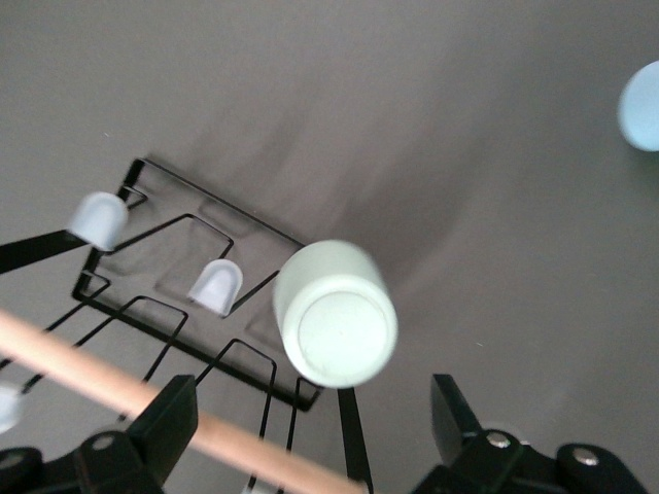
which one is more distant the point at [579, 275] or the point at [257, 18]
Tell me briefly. The point at [579, 275] is the more distant one.
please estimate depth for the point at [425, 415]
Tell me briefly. I'd estimate 37.6 cm.
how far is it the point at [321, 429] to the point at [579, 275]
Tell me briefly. Just about 27.8 cm.
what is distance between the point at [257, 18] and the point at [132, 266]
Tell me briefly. Approximately 22.5 cm.
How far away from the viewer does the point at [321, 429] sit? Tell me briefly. I'd say 37.1 cm.
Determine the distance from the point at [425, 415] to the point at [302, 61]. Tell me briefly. About 33.3 cm, straight-line.
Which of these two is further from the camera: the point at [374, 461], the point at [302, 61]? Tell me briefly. My answer is the point at [374, 461].
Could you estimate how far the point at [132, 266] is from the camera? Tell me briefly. Roughly 33.3 cm from the viewpoint.
